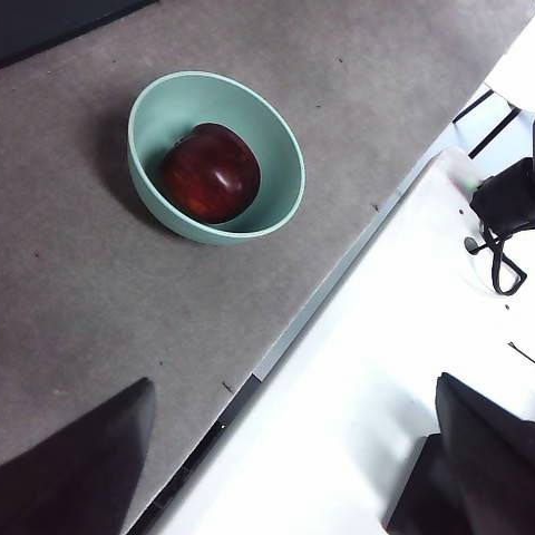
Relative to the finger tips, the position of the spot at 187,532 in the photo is lower.
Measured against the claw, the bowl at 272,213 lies left.
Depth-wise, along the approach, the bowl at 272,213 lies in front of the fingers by 9.4 inches.
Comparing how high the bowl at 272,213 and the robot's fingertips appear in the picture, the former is higher.
